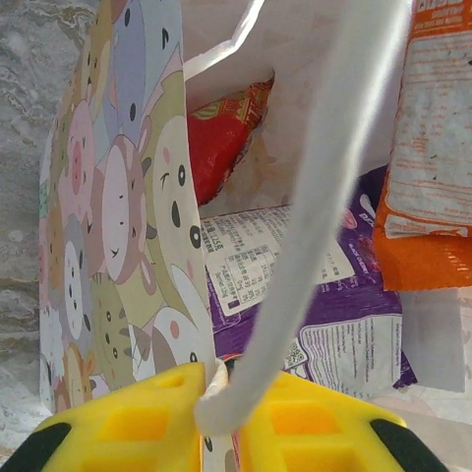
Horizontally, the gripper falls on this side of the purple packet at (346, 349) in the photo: left
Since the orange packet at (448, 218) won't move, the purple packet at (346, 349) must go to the right in the image to meet it.
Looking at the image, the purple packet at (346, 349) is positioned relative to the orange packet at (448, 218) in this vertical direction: down.
